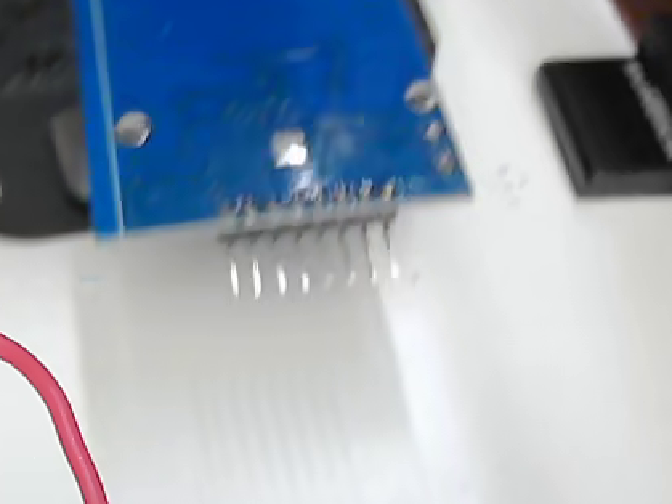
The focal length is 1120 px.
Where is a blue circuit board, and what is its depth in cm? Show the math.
Position in the image: (268, 77)
Endpoints: (86, 102), (431, 71)
Span in the image = sqrt((431 - 86)**2 + (102 - 71)**2) = 346 px
Real span ~ 8.6 cm
Depth = focal length * real span / span in the image = 1120 * 8.6 / 346 = 27.8 cm
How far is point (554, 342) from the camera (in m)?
0.32
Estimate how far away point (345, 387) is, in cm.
31.6
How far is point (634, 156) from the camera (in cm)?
33.2
